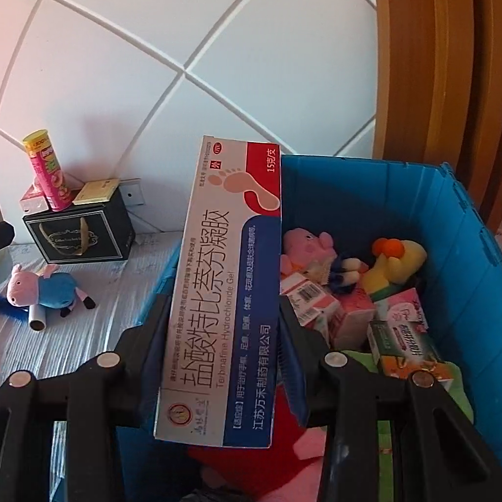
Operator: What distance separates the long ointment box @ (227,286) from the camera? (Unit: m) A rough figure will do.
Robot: ~0.11 m
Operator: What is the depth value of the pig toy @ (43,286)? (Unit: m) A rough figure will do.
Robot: ~0.63 m
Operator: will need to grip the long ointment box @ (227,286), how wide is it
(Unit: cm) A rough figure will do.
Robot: ~4 cm
